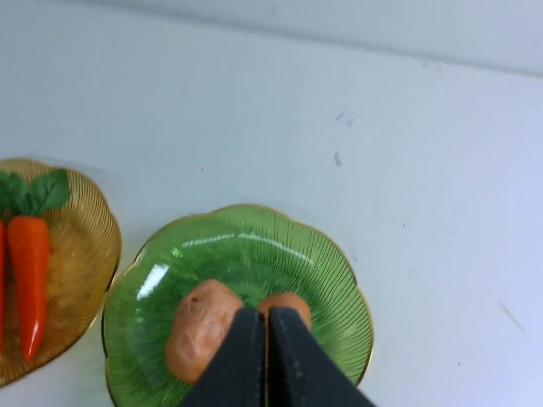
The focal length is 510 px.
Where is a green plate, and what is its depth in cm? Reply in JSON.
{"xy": [240, 245], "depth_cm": 52.4}
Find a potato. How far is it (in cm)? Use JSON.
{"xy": [210, 306], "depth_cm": 43.2}
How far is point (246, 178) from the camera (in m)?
0.586
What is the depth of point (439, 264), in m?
0.541
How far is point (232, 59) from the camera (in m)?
0.678
